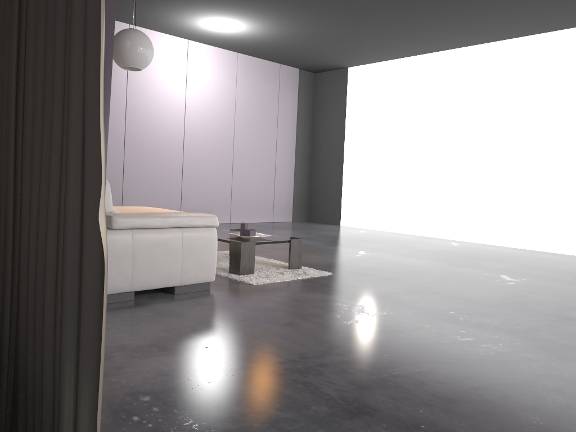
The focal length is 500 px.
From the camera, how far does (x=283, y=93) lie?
9499 millimetres

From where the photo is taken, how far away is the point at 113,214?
3.08 metres

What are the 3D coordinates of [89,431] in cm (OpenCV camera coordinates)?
(-39, 47, 97)

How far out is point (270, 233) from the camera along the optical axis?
7.51 meters

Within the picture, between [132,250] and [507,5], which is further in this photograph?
[507,5]

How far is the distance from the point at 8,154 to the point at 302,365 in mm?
1412

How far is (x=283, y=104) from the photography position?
31.2 ft

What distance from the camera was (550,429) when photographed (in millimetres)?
1672

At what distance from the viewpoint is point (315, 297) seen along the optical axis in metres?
3.42

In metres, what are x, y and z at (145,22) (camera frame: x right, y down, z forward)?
(-2.08, -2.46, 7.26)

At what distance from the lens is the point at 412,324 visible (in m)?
2.87

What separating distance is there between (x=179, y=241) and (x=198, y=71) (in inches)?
216

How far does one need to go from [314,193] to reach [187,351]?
310 inches

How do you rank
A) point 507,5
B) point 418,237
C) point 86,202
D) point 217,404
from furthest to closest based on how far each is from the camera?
1. point 418,237
2. point 507,5
3. point 217,404
4. point 86,202

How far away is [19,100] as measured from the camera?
1.43 metres

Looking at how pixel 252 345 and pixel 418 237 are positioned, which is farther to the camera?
pixel 418 237

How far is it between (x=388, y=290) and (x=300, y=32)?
477 centimetres

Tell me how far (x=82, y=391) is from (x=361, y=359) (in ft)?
5.02

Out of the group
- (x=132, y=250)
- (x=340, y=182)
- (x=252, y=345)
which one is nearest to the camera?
(x=252, y=345)

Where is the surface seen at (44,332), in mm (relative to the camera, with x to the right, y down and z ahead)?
(-557, 324, 1141)

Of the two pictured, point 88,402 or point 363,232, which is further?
point 363,232

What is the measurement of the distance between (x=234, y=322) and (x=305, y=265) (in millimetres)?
2064

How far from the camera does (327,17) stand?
21.8ft
